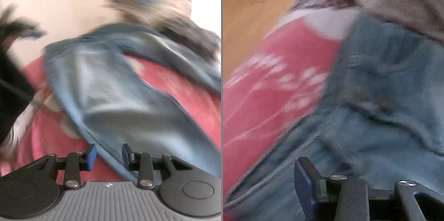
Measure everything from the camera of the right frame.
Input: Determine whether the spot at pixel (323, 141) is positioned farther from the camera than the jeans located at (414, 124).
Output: nope
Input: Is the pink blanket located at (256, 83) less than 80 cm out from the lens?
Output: yep
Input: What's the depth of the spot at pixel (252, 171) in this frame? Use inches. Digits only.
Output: 9.4
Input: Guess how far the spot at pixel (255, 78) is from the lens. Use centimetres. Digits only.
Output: 32.9
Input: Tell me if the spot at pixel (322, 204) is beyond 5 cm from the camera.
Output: yep
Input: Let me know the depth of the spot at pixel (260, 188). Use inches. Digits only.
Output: 8.8
